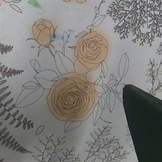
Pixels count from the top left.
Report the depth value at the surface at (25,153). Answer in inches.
Somewhere near 7.7 inches.

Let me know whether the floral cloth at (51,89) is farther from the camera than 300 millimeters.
no

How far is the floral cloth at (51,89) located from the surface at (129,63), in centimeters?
Somewhere around 6.6 centimeters.

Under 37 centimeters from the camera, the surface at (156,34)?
yes

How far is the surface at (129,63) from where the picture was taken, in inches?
The depth is 7.9 inches.

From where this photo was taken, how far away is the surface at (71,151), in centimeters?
Depth: 20.7 centimeters.

